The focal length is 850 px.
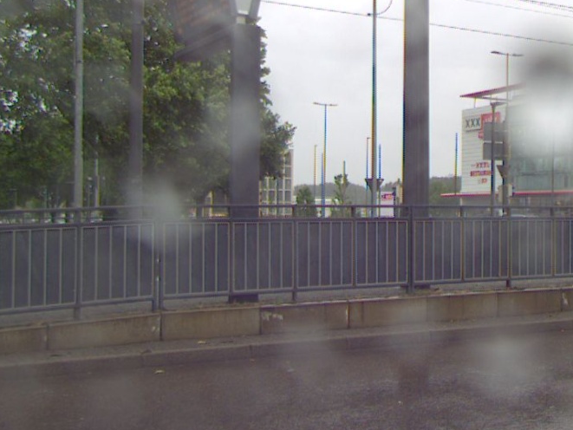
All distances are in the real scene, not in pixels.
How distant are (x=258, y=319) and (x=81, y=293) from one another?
1.69 m

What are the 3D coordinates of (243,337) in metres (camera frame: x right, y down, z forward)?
(-0.39, 1.10, 8.06)

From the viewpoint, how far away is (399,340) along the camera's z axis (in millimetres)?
8684

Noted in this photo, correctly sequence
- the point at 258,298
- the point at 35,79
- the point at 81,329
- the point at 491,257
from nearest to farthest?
the point at 81,329, the point at 258,298, the point at 491,257, the point at 35,79

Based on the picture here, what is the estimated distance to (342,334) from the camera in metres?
8.28

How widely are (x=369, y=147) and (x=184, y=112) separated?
8.09 meters

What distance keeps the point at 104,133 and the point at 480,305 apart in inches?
1171

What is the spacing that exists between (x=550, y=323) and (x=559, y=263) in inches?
44.3

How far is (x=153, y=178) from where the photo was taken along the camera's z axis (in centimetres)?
3891

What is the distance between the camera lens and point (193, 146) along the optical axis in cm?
3917

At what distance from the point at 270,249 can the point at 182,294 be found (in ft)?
3.14

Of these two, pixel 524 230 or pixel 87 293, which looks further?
pixel 524 230

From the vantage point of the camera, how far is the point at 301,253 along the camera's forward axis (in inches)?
344

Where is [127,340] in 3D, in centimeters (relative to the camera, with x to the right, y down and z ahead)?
(-140, 108, 784)

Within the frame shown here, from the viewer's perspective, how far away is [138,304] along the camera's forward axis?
8.11 m

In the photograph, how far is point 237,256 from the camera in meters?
8.52

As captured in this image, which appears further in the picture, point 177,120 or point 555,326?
point 177,120

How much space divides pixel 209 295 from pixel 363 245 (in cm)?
173

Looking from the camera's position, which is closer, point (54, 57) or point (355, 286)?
point (355, 286)

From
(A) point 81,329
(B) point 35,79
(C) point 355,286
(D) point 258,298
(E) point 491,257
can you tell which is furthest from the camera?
(B) point 35,79

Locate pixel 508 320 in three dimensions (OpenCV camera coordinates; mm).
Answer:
(2464, 1121, 9278)

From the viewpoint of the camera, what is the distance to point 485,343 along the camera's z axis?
950 centimetres

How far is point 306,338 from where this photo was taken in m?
8.23
